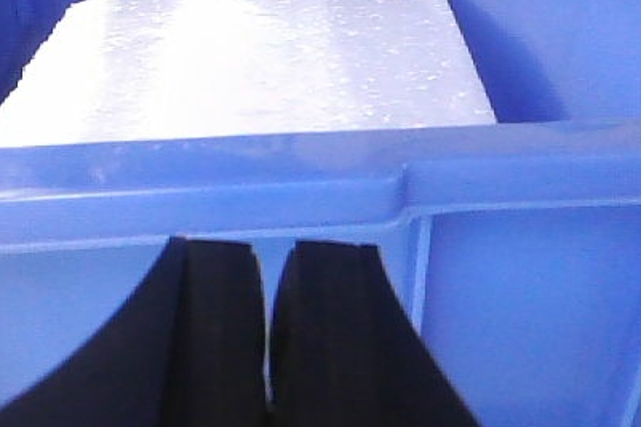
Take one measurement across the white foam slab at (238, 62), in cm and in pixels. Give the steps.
Real size ≈ 24.3 cm
Edges: (22, 73), (469, 51)
Size in the image = √((469 - 22)² + (73 - 51)²) = 448 px
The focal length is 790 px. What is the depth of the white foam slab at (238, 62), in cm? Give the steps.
Distance = focal length × real size / size in the image = 790 × 24.3 / 448 = 42.9 cm
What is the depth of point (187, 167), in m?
0.18
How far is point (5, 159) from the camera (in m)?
0.19
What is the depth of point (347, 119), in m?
0.37
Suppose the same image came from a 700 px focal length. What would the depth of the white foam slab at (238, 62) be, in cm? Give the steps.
Distance = focal length × real size / size in the image = 700 × 24.3 / 448 = 38.0 cm
